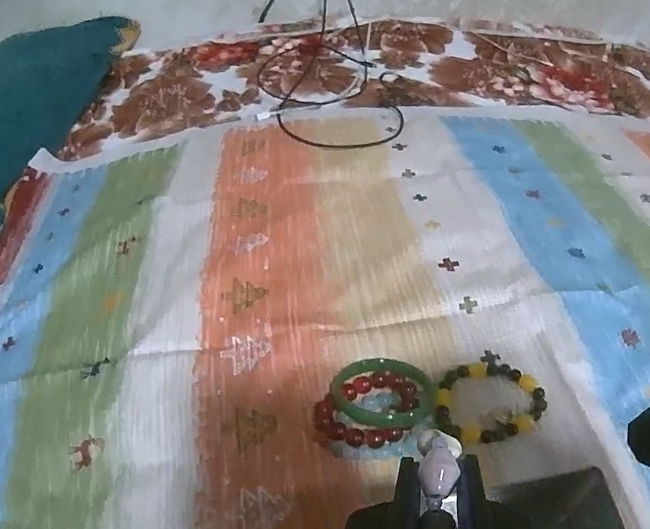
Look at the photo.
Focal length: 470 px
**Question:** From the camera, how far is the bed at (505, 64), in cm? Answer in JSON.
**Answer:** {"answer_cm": 82.3}

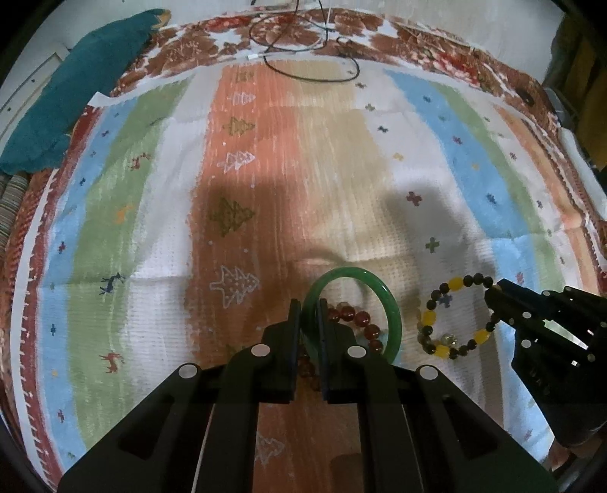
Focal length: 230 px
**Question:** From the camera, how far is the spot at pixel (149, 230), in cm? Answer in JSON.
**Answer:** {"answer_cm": 19.6}

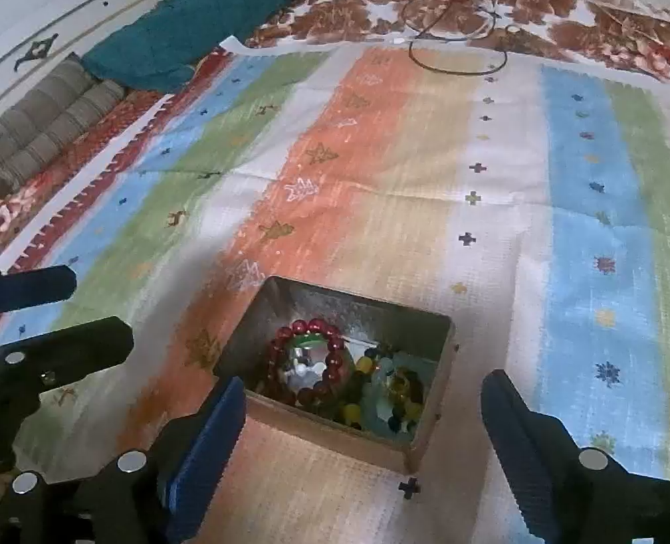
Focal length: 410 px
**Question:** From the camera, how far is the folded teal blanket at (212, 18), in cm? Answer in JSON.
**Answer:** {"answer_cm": 77.7}

